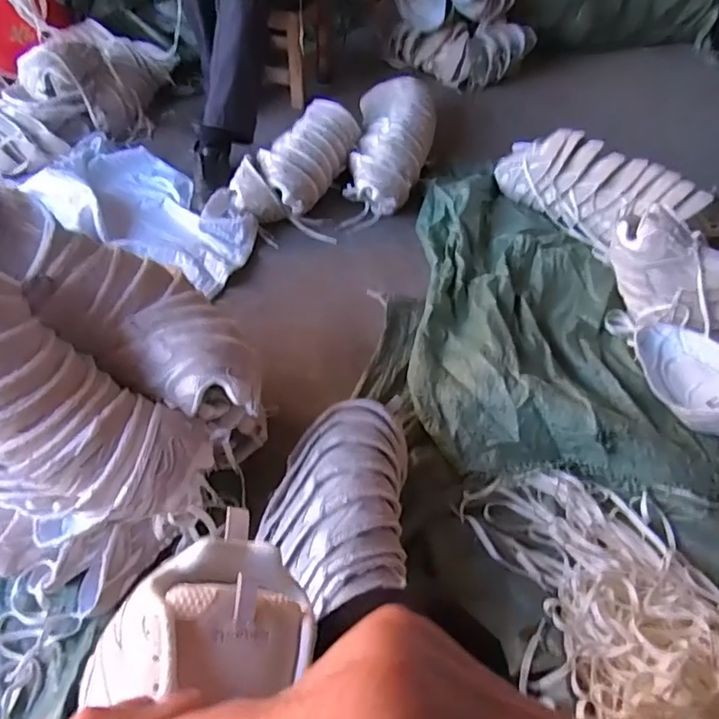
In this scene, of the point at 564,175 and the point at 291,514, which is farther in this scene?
the point at 564,175

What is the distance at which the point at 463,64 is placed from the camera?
184.2 centimetres

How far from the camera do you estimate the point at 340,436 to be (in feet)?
2.416

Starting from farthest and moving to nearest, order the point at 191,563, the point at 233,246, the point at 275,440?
the point at 233,246 → the point at 275,440 → the point at 191,563

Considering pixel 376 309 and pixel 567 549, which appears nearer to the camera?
pixel 567 549

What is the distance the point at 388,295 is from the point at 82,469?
2.344 ft

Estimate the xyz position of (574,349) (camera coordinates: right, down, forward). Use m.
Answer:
(0.406, -0.018, 1.054)

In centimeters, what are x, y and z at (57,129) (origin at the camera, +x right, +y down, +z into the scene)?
(-80.6, -61.5, 148.9)

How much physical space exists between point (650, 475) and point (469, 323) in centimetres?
41.0

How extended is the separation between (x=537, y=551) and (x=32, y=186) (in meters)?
1.345

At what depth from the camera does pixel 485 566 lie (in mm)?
766

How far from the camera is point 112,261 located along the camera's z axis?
71.5 cm

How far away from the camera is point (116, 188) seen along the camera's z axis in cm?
140.6

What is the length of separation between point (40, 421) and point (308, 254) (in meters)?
0.805

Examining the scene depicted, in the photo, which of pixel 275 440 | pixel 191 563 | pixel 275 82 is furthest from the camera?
pixel 275 82

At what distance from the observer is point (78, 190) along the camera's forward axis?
1311 mm

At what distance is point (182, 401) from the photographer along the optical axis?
67.5 centimetres

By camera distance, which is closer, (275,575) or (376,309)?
(275,575)

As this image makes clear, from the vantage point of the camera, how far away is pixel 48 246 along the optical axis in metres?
0.684

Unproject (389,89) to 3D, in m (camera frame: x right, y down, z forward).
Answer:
(0.088, -0.789, 1.632)

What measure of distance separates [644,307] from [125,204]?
1.201 meters

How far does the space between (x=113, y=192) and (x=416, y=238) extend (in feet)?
2.501

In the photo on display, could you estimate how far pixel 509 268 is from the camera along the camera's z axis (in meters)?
1.201
